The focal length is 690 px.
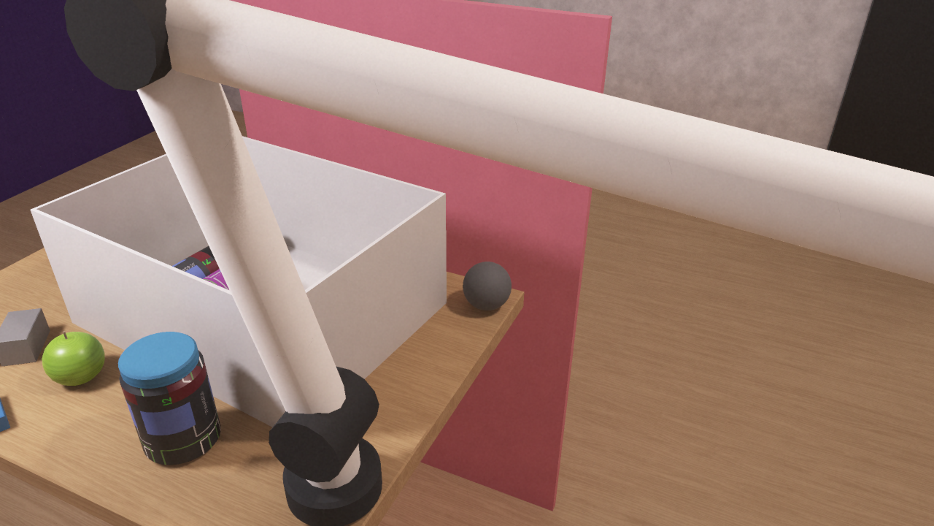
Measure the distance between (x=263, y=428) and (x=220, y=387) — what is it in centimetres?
7.3

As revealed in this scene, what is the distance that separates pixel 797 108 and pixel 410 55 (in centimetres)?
276.1

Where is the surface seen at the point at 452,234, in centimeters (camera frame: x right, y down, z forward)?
(-3.0, -5.6, 136.5)

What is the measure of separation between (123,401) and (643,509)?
1258 mm

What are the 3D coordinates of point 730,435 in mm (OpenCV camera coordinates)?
(706, 462, 1855)

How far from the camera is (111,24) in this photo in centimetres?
44.6

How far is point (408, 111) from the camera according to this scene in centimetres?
41.7

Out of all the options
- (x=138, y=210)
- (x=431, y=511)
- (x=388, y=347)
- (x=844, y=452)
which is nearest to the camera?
(x=388, y=347)

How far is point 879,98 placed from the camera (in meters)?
2.585

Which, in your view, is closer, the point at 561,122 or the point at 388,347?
the point at 561,122

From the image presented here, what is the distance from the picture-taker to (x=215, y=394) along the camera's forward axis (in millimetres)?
799

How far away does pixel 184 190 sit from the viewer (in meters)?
0.520

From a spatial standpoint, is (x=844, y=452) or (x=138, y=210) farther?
(x=844, y=452)

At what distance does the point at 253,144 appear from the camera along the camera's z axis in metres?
1.018

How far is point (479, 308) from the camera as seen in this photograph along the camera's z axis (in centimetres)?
93.3

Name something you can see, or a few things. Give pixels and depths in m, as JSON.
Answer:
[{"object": "ball", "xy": [487, 286], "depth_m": 0.909}, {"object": "jar", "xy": [169, 397], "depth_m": 0.667}]

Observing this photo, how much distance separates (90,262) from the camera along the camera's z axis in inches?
31.93

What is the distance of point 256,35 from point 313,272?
0.616 meters
